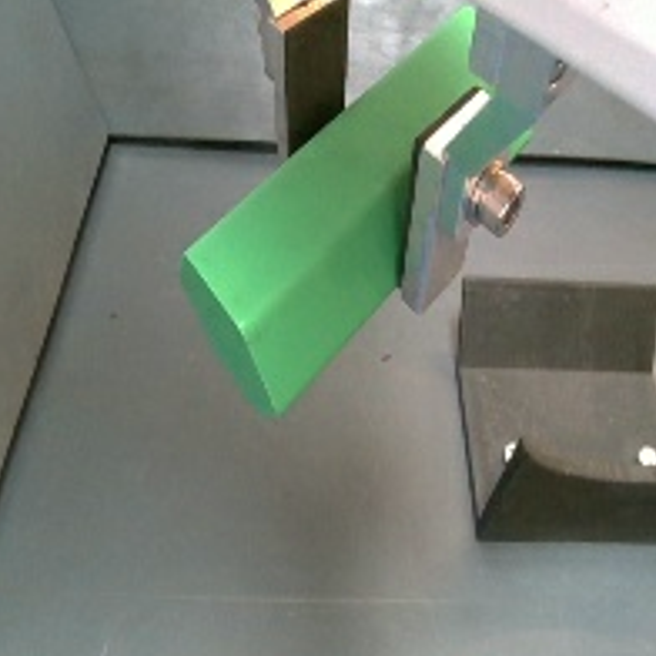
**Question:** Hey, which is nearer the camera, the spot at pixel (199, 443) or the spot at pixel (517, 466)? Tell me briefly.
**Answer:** the spot at pixel (517, 466)

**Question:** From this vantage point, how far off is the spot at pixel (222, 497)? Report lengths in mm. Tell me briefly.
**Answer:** Looks like 279 millimetres.

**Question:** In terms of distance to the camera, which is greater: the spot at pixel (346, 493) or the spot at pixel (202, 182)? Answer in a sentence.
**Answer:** My answer is the spot at pixel (202, 182).

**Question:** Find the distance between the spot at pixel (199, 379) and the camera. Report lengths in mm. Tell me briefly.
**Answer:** Roughly 311 millimetres from the viewpoint.

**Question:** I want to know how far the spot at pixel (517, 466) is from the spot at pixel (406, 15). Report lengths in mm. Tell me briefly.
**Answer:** Close to 275 millimetres.

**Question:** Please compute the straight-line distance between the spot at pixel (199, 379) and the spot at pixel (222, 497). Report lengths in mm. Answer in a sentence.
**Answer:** That's roughly 58 millimetres.

